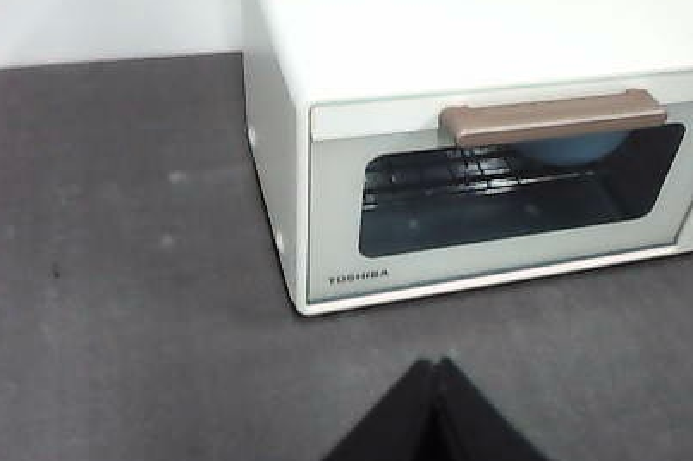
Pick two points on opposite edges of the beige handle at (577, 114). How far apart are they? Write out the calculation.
Actual span ~ 13.3 cm
Edge pixels: (441, 129), (662, 106)
Span in pixels = sqrt((662 - 441)**2 + (129 - 106)**2) = 222 px
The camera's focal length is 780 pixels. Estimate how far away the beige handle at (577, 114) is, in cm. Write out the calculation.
Depth = focal length * actual span / span in pixels = 780 * 13.3 / 222 = 46.7 cm
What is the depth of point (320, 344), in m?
0.540
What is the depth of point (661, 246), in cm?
61.0
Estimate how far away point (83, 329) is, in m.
0.525
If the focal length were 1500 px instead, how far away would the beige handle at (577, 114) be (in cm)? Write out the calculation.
Depth = focal length * actual span / span in pixels = 1500 * 13.3 / 222 = 89.9 cm
